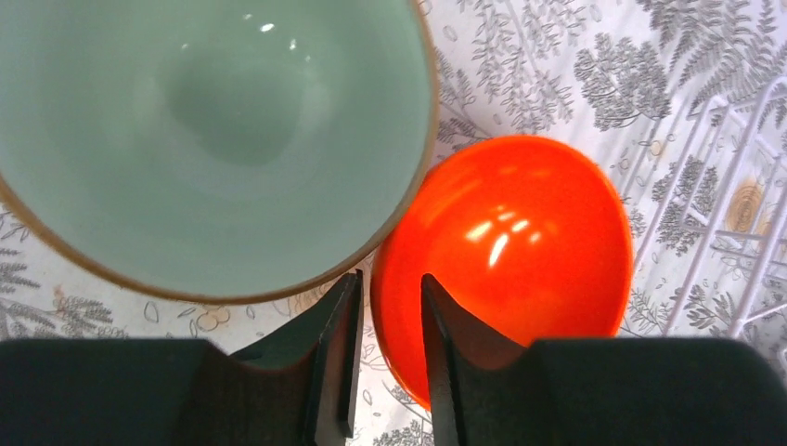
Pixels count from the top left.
What's the forward offset of the orange bowl seen at [512, 228] from the fingertips along the tool axis?
Answer: 1.3 in
What's the forward offset of the dish rack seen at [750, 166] from the fingertips along the tool axis?
Answer: 4.8 in
What's the forward offset of the teal bowl seen at [220, 123] from the fingertips along the tool axis?
Answer: 2.2 in
To grab the orange bowl seen at [512, 228], do I steer left or right?
Answer: Right
Sideways, where's the dish rack compared to the fingertips?
Answer: Right 9.6 in
Lateral shift needed to align the end effector with the teal bowl seen at [220, 123]?
Answer: Left 2.7 in
